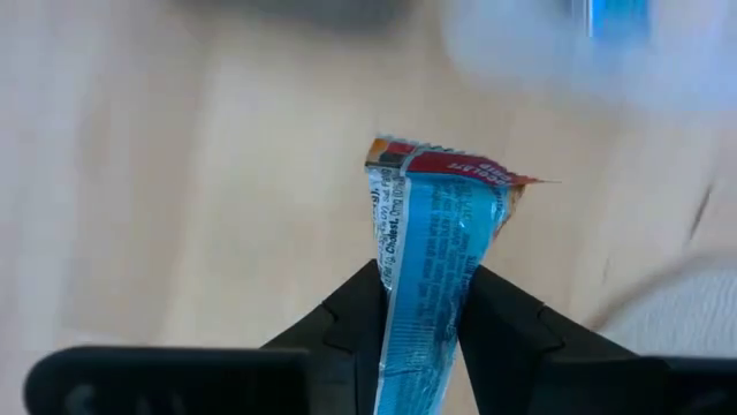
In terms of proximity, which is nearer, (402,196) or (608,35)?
(402,196)

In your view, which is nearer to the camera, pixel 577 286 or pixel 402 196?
pixel 402 196

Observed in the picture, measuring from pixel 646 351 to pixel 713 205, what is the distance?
0.256 feet

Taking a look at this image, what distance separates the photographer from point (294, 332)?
0.066 meters

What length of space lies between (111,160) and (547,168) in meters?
0.200

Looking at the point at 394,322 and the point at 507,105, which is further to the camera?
the point at 507,105

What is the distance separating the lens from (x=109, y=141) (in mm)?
166

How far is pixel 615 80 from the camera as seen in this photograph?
17.2 centimetres

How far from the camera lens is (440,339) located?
0.086 meters

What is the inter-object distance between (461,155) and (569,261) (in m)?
0.123

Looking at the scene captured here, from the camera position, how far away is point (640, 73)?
0.172 meters

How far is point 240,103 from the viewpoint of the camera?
16.6cm

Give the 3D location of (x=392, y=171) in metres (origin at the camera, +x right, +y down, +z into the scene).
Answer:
(0.004, -0.009, 0.081)

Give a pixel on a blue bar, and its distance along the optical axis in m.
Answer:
(432, 283), 0.081 m

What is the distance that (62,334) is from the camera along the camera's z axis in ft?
0.563

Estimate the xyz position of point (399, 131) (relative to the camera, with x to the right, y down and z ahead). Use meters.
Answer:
(0.012, -0.036, 0.170)

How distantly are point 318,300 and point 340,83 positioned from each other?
0.100 m

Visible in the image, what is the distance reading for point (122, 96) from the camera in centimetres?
16.4
